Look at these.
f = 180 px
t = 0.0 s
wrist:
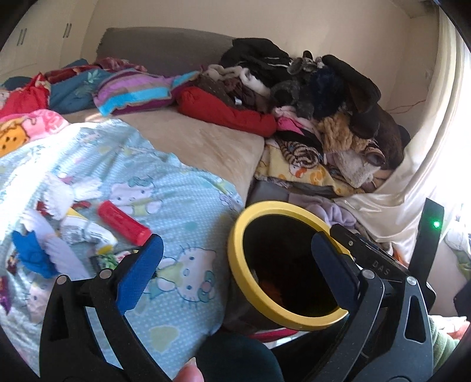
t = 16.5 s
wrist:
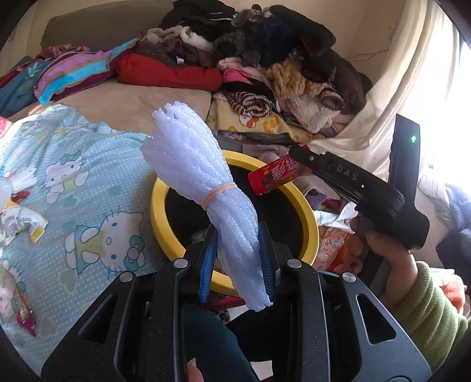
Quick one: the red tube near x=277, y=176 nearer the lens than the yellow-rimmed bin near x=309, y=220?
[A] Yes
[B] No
A
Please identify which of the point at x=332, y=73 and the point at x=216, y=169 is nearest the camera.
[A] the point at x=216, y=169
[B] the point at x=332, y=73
A
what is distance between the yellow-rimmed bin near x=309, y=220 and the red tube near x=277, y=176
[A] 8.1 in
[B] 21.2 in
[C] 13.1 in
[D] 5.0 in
D
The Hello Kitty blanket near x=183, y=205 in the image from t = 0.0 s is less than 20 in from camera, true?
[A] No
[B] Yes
B
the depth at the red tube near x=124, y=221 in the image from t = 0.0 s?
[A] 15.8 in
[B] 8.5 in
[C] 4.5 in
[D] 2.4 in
B
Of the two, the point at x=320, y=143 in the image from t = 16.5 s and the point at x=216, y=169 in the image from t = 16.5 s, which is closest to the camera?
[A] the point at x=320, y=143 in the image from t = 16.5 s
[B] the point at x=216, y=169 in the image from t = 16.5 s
B
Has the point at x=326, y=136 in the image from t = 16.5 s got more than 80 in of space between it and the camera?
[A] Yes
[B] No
B
